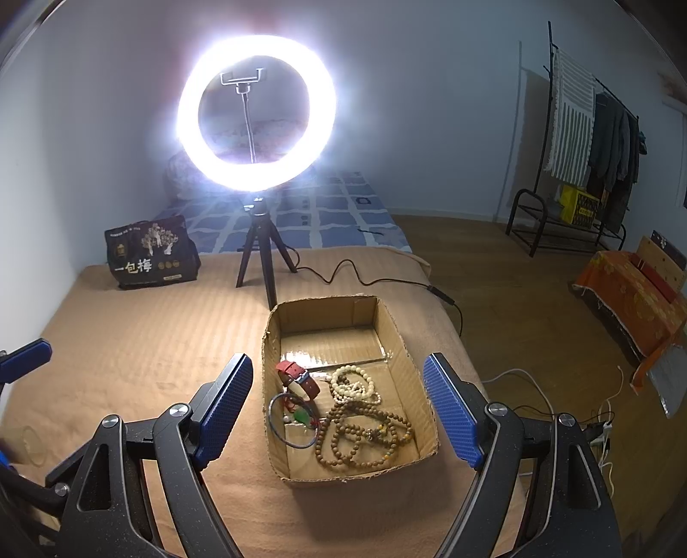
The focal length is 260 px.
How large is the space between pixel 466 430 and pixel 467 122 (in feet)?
6.35

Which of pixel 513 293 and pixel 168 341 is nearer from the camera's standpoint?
pixel 168 341

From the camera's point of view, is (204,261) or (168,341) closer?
(168,341)

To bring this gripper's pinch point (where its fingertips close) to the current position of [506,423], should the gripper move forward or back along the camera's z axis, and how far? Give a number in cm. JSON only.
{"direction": "back", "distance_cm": 6.8}

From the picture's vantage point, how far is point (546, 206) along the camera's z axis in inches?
47.23

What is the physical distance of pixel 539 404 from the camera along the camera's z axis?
59.7cm

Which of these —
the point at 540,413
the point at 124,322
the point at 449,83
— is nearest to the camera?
the point at 124,322

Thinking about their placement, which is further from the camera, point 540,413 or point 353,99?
point 353,99

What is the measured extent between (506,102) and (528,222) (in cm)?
102.7

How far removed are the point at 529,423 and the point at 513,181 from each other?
2.21 metres

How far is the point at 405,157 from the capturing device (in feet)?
5.11

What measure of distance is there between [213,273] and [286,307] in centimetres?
28.1

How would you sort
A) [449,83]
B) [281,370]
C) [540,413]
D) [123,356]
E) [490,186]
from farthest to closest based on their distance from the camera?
[490,186] > [449,83] > [540,413] > [123,356] > [281,370]

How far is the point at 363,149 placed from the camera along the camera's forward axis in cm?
151.6

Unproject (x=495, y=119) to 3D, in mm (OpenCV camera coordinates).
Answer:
(1109, -1171, 1339)

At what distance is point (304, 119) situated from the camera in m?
0.33

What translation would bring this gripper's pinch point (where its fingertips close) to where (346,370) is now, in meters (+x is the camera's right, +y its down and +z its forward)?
(0.011, 0.085, 0.236)

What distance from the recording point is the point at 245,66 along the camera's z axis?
0.889 ft

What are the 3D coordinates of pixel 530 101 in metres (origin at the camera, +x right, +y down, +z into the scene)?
(1.434, -1.374, 1.205)

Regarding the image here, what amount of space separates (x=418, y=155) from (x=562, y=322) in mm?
1330

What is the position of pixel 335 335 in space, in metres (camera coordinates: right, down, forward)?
(-0.004, 0.080, 0.421)

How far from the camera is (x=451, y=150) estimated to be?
1.51 meters

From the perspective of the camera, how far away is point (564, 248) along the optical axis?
151.8 centimetres

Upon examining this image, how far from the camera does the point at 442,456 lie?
25.9 cm

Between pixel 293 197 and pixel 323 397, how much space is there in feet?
2.97

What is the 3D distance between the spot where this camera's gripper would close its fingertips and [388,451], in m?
0.21

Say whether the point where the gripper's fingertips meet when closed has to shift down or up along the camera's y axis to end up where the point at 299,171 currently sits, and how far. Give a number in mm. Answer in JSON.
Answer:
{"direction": "up", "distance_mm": 212}
